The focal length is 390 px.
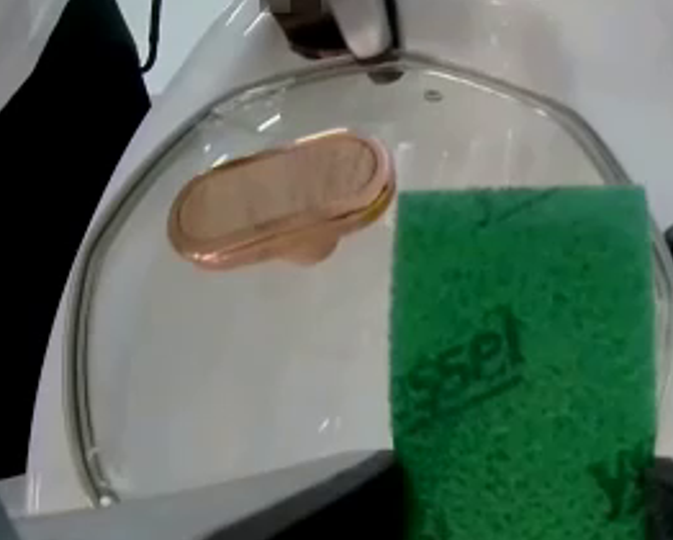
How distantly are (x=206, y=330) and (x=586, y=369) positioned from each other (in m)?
0.18

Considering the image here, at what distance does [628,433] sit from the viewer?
2.93 inches

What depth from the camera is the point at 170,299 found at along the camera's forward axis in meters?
0.23

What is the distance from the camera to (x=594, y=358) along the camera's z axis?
0.08 m

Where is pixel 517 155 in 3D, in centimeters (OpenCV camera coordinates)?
(9.9, -6.7, 20.1)

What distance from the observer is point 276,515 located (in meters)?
0.08

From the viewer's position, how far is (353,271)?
0.21 m

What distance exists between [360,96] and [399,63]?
0.03 m

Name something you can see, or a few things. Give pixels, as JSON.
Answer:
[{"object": "glass pot lid", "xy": [160, 379]}]

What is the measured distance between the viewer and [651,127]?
0.18 metres

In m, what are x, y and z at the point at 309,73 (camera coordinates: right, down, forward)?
(-0.025, -0.129, 0.258)

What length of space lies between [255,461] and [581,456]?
15.0cm

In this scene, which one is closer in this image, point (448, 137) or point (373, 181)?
point (373, 181)

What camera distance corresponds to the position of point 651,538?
2.58 inches

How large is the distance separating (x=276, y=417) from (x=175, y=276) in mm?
98

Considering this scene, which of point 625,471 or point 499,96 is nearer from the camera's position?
point 625,471

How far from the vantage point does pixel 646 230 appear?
0.08m

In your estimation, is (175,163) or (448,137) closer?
(448,137)
